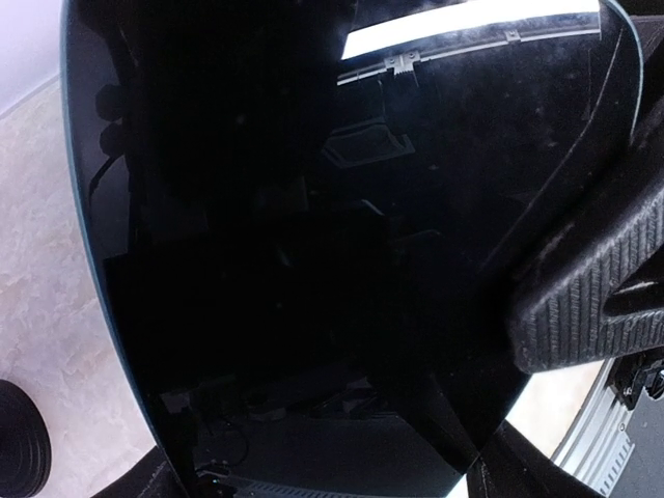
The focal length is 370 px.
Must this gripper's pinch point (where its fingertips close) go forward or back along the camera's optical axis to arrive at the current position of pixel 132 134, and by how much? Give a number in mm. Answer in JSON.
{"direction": "back", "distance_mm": 51}

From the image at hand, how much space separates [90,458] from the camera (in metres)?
0.221

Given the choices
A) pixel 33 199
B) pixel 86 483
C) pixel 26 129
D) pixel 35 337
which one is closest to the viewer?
pixel 86 483

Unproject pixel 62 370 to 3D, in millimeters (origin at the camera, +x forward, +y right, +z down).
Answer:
(240, -229, 103)

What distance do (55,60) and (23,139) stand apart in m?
0.126

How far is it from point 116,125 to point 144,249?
1.8cm

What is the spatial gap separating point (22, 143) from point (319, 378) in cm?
43.9

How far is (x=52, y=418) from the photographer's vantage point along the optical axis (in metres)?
0.223

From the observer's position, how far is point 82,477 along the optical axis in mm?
213

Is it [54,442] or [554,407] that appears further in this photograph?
[554,407]

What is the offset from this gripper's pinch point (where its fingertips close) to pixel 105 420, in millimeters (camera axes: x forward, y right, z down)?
(142, -187, 89)

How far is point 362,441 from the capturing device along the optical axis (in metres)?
0.069

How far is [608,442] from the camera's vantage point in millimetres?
315

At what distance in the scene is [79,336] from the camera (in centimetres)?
25.3

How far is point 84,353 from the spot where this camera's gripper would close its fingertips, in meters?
0.264

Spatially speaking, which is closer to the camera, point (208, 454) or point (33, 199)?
point (208, 454)

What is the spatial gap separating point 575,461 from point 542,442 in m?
0.066

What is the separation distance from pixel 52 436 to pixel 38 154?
0.926 feet

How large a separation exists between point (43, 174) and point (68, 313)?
15.3cm

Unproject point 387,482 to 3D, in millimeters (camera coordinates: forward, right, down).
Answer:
(76, 13, 56)

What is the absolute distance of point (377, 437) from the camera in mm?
69

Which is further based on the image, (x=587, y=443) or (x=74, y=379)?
(x=587, y=443)

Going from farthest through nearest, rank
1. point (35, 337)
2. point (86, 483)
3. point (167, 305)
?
point (35, 337) > point (86, 483) > point (167, 305)

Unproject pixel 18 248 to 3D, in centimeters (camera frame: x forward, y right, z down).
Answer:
(26.1, -30.3, -0.1)

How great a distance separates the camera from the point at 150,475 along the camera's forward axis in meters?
0.056

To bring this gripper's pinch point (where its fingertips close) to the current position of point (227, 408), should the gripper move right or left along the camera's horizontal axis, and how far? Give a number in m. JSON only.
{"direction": "left", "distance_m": 0.020}

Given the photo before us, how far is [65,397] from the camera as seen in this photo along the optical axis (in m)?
0.233
